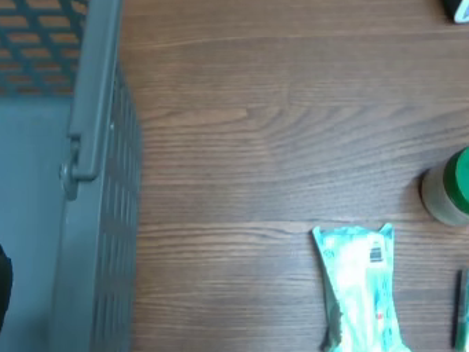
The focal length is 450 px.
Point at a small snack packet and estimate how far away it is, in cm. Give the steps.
Pixel: (363, 334)
Edges: (324, 296), (393, 289)
Size in the image = √((393 - 324)² + (296 - 289)²) = 69 px
True size ≈ 6.3 cm
Distance = focal length × true size / size in the image = 450 × 6.3 / 69 = 41.1 cm
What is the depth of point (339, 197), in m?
0.47
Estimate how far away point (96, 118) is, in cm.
20.7
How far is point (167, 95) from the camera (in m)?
0.50
